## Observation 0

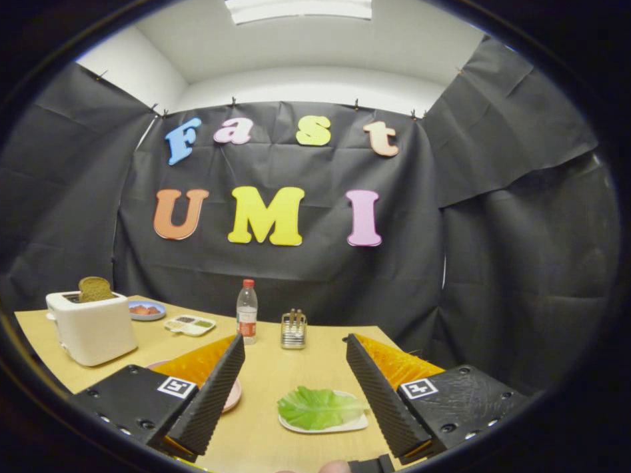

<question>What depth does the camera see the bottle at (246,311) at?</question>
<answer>55.9 cm</answer>
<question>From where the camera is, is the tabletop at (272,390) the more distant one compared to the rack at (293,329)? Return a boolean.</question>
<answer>false</answer>
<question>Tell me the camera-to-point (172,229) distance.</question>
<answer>93.7 cm</answer>
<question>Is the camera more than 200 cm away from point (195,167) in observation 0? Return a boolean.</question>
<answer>false</answer>
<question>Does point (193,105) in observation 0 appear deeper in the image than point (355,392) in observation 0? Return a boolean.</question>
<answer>true</answer>
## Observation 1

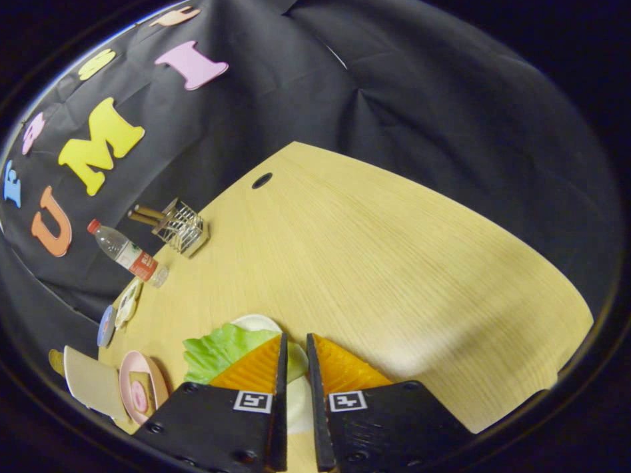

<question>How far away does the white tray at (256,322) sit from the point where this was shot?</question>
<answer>18.4 cm</answer>
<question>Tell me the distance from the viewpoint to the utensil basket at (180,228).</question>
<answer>38.0 cm</answer>
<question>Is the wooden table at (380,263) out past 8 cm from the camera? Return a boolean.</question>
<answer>true</answer>
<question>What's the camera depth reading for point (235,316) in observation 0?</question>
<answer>89.9 cm</answer>
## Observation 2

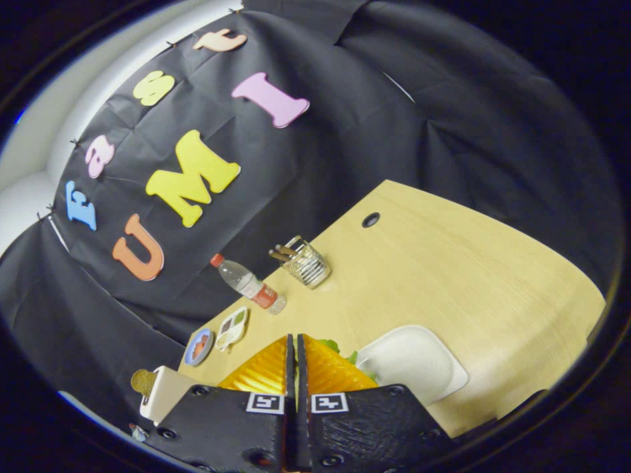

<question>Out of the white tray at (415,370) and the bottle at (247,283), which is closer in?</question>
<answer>the white tray</answer>
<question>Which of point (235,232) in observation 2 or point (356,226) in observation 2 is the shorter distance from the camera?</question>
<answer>point (356,226) in observation 2</answer>
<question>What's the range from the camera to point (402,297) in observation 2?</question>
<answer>31.6 cm</answer>
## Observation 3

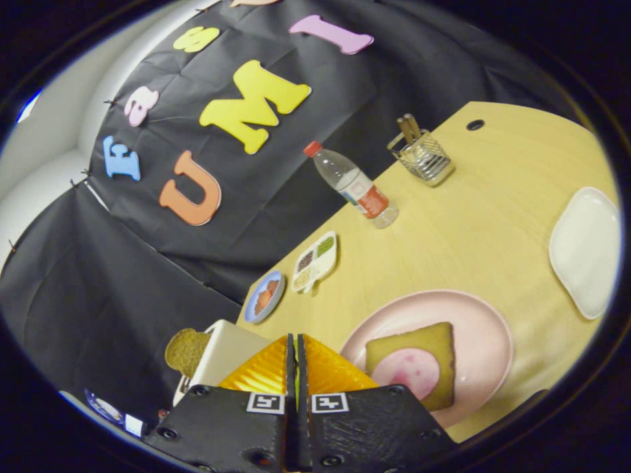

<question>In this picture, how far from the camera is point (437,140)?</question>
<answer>51.5 cm</answer>
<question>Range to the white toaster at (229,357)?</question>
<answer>22.3 cm</answer>
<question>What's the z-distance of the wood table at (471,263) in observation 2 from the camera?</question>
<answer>25.8 cm</answer>
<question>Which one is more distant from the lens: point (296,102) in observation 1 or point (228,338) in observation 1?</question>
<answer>point (296,102) in observation 1</answer>
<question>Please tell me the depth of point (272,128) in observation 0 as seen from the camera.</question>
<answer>106.3 cm</answer>
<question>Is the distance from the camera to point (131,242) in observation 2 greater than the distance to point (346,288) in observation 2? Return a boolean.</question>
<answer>true</answer>
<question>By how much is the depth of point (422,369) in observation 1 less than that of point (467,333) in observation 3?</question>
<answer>5.4 cm</answer>
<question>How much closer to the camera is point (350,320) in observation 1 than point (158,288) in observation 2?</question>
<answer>67.8 cm</answer>
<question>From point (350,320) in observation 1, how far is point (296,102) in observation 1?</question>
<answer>78.3 cm</answer>
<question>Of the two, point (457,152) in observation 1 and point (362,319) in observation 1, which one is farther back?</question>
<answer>point (457,152) in observation 1</answer>
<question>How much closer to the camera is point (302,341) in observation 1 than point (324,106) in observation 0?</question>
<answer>94.0 cm</answer>
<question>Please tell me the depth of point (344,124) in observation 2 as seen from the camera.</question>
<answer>70.6 cm</answer>
